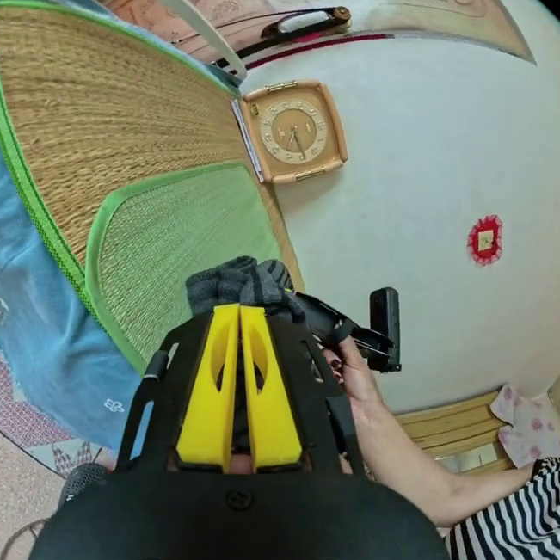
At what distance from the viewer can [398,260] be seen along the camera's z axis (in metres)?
1.20

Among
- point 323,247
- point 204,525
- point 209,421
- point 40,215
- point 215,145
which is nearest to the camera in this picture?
point 204,525

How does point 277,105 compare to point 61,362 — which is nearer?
point 61,362

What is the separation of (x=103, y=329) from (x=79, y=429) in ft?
0.81

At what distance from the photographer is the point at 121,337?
0.18 m

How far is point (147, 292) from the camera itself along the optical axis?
8.90 inches

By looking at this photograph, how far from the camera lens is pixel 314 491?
0.04 metres

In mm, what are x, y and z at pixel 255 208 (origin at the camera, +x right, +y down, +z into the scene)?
(-72, -229, 762)

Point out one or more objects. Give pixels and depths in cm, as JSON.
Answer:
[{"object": "straw mat", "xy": [107, 120], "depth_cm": 20.2}]

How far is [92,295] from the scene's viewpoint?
15.5 cm

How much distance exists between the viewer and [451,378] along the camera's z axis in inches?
60.12

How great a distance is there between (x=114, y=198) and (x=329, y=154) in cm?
96.9

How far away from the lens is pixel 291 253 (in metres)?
1.16

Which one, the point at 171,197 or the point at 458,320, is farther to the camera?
the point at 458,320

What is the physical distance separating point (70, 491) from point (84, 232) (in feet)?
2.83

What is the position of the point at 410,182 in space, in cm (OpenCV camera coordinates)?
(61.1, -46.1, 102.1)

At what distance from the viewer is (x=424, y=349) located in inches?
56.59

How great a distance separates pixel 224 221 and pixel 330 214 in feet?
2.48
